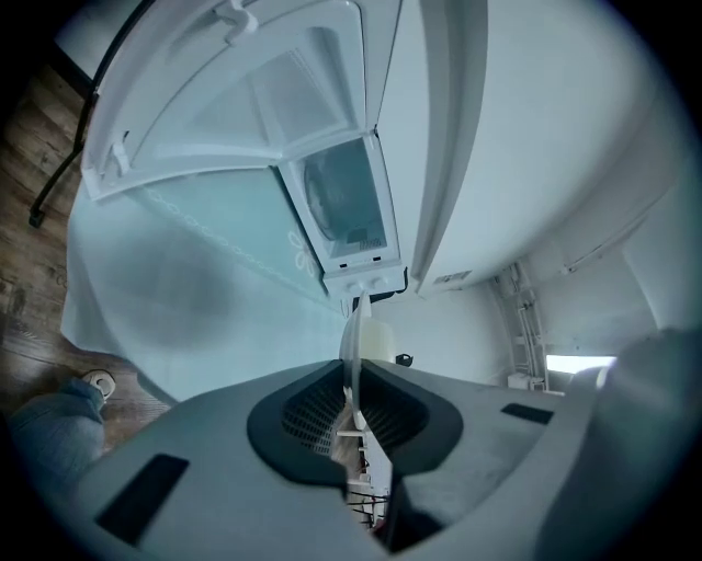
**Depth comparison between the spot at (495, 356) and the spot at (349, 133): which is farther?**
the spot at (495, 356)

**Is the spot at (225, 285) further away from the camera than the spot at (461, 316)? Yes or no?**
no

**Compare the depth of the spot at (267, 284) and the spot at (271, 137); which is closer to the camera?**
the spot at (271, 137)

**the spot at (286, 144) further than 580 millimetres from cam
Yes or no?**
no

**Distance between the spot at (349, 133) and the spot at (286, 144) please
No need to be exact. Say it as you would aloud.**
one hundred twenty-one millimetres

